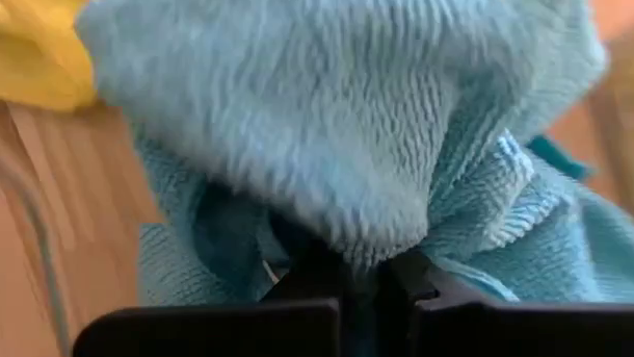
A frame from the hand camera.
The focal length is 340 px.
> Tell me the distance between the camera and the blue towel at 348,245. Use inches.
Somewhere near 3.0 inches.
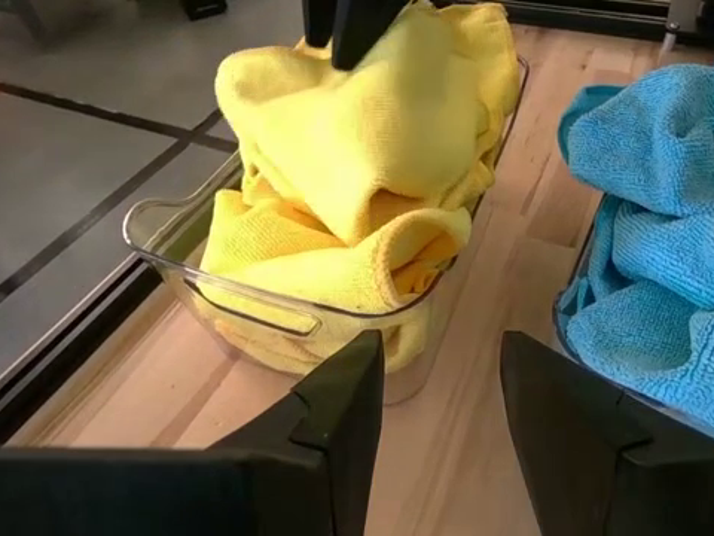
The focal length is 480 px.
> Tell me the distance between the camera and pixel 34,166. Use inches.
Somewhere near 84.6 inches.
